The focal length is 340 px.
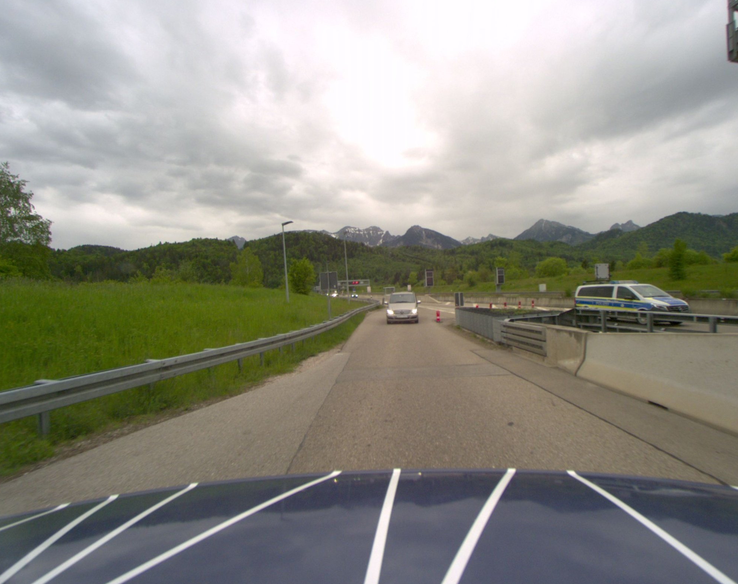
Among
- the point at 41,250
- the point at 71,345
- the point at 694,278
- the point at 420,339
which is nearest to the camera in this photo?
the point at 71,345

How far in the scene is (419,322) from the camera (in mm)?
20871

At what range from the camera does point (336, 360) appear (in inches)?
388

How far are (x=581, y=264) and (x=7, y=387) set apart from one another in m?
81.1

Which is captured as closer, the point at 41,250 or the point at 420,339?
the point at 420,339

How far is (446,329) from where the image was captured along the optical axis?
16833mm

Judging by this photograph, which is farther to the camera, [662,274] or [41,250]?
[662,274]

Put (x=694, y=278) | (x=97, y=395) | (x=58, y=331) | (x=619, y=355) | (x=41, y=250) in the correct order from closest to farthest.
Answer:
(x=97, y=395) < (x=619, y=355) < (x=58, y=331) < (x=41, y=250) < (x=694, y=278)

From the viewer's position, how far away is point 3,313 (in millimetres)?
8113

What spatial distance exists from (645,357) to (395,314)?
1550 centimetres

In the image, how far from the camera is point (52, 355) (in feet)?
22.8

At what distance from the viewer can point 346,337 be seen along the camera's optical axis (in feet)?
47.8

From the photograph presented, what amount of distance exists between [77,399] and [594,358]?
7397 millimetres

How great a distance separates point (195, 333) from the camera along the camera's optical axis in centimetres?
1072

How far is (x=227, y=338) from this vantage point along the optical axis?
1093 cm

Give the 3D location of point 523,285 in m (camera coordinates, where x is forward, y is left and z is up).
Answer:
(67.50, -32.31, 1.30)

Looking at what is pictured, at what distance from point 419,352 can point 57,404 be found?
25.8 ft

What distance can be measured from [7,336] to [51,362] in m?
1.77

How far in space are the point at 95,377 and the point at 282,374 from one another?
3271 mm

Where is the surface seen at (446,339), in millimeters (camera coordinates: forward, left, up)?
(12675, -3014, -1830)

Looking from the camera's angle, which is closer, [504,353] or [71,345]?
[71,345]

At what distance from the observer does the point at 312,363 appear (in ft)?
31.1

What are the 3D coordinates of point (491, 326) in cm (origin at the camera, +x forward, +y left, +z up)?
(1118, -421, -117)
